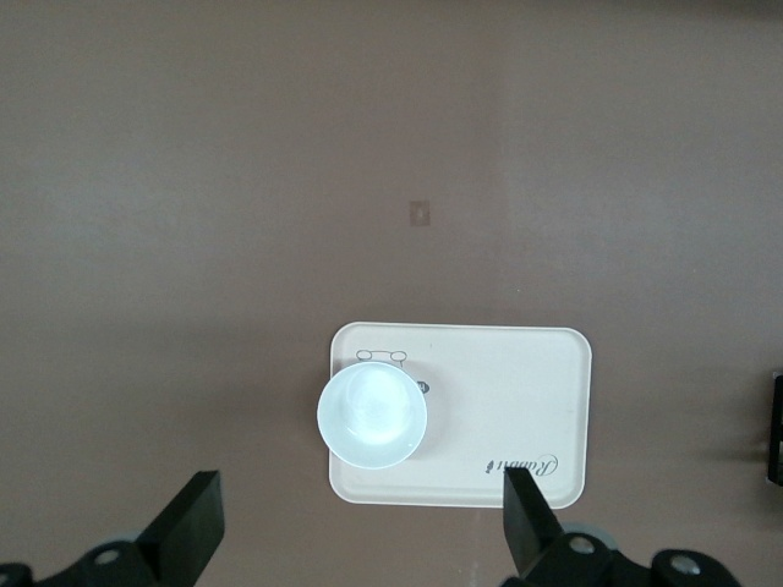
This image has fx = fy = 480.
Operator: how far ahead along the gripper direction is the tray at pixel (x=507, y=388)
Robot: Approximately 395 millimeters.
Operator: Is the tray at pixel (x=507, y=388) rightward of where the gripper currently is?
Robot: Yes
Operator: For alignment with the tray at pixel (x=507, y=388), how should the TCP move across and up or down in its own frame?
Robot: Right: 143 millimeters and down: 79 millimeters.
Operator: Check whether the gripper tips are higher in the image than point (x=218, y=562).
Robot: Yes.
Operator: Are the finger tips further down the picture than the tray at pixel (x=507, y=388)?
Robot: Yes.
